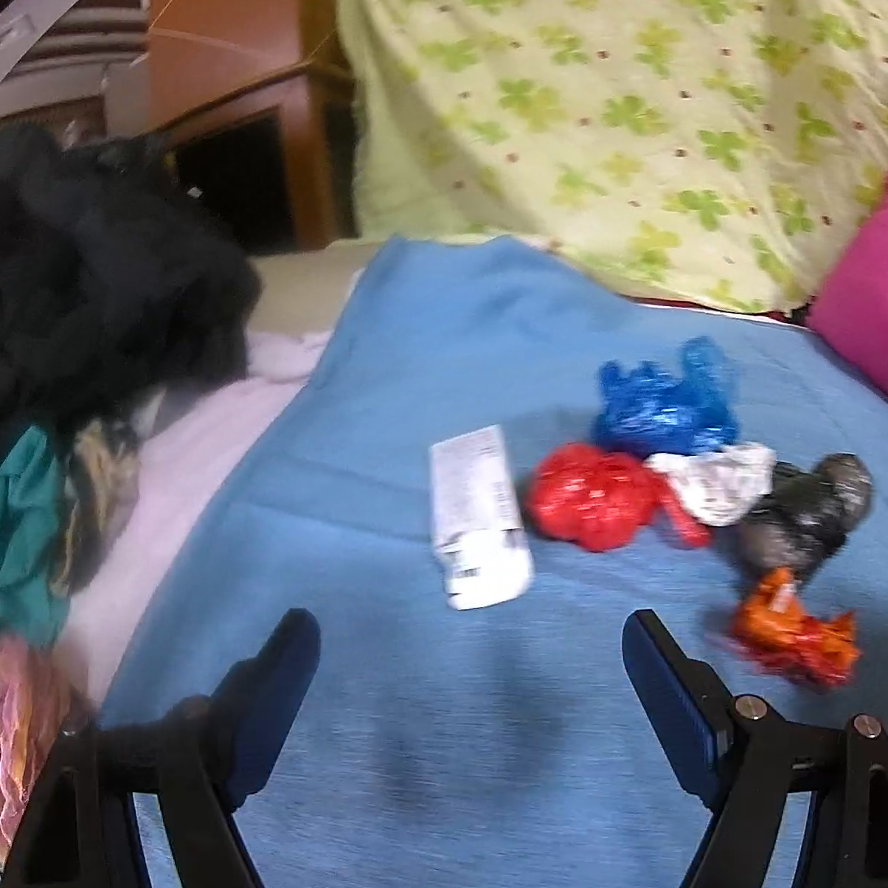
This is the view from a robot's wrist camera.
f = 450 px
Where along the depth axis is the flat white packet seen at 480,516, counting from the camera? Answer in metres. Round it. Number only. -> 0.23
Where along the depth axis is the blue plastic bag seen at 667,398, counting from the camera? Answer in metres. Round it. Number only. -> 0.26
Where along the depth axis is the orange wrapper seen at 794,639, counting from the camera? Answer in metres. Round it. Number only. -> 0.17
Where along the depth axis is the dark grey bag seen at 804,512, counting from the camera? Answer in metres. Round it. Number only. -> 0.20
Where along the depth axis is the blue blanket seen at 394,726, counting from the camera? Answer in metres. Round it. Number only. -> 0.18
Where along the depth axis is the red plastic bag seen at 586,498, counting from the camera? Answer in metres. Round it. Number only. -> 0.23
